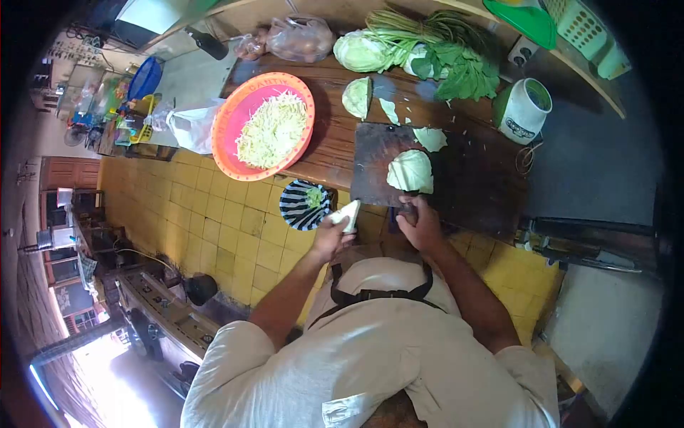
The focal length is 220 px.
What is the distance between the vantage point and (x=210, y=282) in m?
1.838

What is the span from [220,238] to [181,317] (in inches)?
30.58

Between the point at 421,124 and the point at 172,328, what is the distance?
67.03 inches

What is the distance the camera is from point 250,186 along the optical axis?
5.269 feet

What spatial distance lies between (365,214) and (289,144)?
0.860 m

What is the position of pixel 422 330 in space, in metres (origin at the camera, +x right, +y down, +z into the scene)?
(0.103, 0.126, 0.226)

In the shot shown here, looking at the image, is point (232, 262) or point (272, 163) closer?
point (272, 163)

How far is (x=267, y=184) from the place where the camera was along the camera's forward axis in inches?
61.31

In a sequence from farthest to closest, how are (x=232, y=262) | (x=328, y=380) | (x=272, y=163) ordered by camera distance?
(x=232, y=262)
(x=272, y=163)
(x=328, y=380)

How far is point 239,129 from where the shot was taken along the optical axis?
61.6 centimetres

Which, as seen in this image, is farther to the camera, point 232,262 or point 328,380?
point 232,262

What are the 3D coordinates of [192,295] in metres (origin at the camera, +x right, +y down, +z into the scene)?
(-1.431, 0.689, 1.753)

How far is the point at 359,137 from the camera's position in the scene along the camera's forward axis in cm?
60.1

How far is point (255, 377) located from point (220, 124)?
65.7 cm

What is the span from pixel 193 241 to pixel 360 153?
6.374 feet

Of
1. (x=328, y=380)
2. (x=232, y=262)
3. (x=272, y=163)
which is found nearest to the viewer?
(x=328, y=380)

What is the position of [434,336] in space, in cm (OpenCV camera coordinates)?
(11.5, 13.0, 21.5)

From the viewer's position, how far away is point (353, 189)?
24.54 inches

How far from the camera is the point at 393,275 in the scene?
35.2 centimetres

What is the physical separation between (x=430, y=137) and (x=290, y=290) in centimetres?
54.4

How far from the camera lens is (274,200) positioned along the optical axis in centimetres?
155.7

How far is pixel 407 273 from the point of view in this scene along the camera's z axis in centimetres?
36.0
